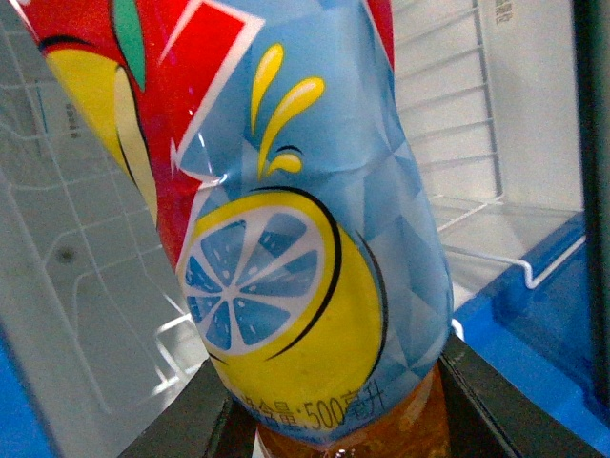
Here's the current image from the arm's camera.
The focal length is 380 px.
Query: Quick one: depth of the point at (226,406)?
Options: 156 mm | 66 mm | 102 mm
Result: 66 mm
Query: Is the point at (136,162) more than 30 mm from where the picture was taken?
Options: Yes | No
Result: Yes
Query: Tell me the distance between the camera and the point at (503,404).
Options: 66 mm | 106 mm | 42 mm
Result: 66 mm
